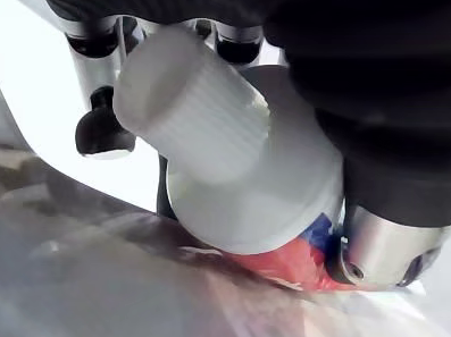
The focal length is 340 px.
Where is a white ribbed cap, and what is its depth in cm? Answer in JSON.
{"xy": [180, 97], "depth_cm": 4.7}
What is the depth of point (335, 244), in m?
0.097
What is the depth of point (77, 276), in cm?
13.0
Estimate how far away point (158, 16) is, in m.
0.076
